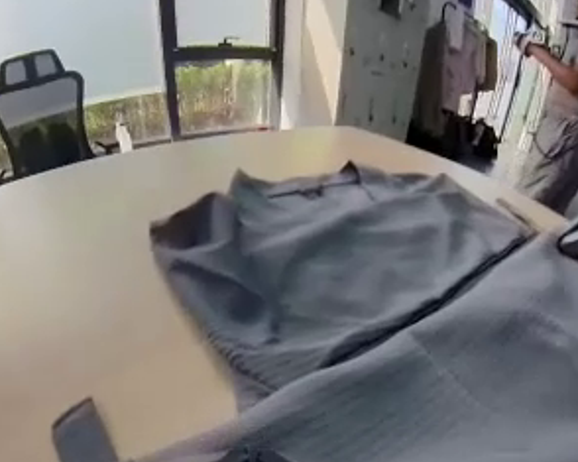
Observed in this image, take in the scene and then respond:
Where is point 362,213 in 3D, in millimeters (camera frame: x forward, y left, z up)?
(320, -77, 20)

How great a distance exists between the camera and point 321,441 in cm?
11.4

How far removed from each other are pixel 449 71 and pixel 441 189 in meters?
3.209

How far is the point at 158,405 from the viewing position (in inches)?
5.07

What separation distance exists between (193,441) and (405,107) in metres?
2.820

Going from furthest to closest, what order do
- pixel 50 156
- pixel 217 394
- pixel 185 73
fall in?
pixel 185 73 → pixel 50 156 → pixel 217 394

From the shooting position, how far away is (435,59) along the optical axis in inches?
107.90

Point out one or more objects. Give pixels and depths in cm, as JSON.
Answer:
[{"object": "shirt", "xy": [407, 303], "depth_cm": 19.8}]

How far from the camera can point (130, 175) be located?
45.2 centimetres

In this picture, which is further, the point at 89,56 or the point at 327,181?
the point at 89,56

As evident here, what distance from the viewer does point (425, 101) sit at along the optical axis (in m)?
2.892

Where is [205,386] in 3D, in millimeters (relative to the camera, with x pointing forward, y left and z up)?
(144, 46, -85)

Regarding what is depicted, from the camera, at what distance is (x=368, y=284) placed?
222mm

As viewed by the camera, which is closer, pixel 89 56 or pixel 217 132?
pixel 89 56

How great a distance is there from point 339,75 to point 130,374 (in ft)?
7.286

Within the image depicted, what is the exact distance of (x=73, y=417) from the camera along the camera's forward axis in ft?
0.366

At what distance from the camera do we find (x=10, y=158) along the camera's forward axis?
1189 mm

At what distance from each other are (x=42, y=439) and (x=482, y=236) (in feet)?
1.393
